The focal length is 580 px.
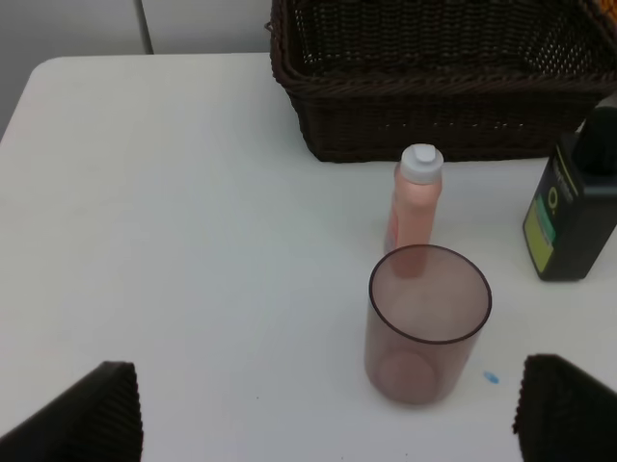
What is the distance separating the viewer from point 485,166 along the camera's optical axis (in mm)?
548

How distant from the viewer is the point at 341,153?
535 mm

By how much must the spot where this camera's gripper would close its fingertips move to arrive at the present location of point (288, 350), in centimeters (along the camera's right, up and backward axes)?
(-2.2, -5.5, -30.1)

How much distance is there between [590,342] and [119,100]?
1.619ft

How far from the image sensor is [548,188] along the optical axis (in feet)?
1.43

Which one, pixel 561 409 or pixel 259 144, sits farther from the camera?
pixel 259 144

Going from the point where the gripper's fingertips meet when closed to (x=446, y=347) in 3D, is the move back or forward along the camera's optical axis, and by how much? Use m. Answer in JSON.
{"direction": "forward", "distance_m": 0.196}

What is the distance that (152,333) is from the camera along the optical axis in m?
0.43

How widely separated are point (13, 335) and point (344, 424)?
24.9 centimetres

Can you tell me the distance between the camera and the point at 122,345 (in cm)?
42.7

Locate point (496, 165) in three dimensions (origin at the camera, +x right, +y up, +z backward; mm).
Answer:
(170, 65, -550)

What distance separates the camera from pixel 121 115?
23.48 inches

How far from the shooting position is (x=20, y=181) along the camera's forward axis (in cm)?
53.5

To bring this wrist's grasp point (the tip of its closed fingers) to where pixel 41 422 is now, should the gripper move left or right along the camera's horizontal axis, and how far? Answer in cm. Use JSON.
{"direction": "left", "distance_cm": 4.5}

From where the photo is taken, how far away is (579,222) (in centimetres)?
40.2

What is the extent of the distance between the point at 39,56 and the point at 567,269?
62.7 cm

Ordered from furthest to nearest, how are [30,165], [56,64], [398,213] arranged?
1. [56,64]
2. [30,165]
3. [398,213]

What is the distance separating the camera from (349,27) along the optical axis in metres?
0.62

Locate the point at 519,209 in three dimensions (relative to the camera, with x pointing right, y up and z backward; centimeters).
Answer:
(17.9, 2.2, -51.4)

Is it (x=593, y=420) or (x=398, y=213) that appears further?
(x=398, y=213)

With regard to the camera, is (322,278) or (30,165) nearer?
(322,278)

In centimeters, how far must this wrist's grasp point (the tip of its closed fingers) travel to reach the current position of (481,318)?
22.9

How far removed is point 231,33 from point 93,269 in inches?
13.89

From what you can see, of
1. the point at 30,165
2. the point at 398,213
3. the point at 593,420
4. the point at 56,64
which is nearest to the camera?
the point at 593,420

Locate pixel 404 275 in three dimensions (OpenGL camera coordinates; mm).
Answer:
(57, -26, -371)

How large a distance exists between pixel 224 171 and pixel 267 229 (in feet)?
0.27

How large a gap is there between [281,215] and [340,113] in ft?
0.33
